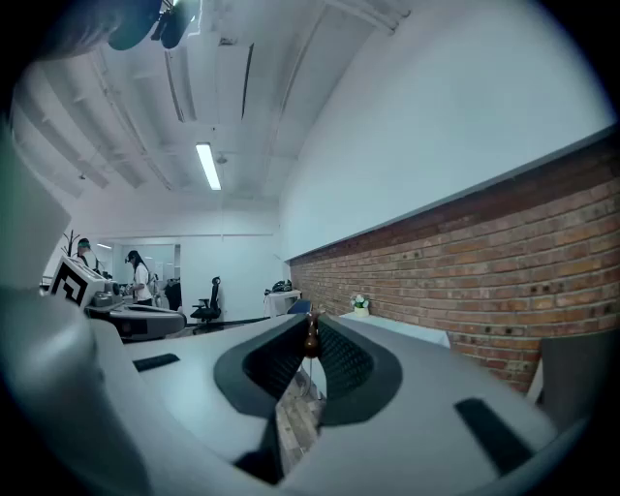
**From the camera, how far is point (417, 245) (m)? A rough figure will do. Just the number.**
0.7

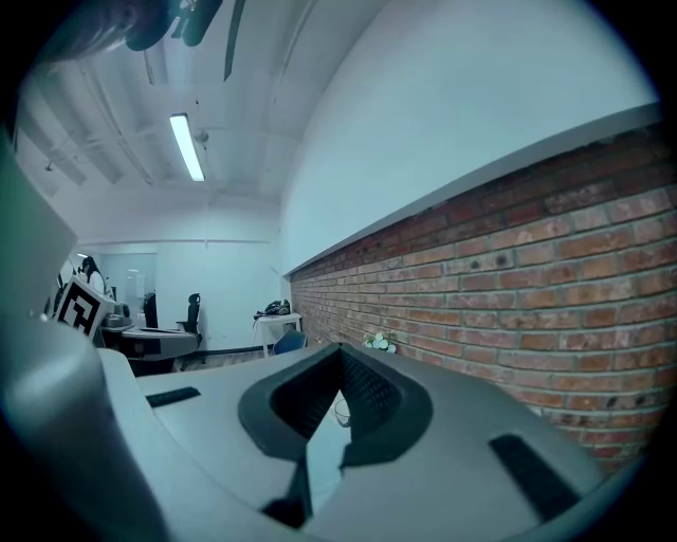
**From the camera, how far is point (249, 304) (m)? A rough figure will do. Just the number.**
2.7

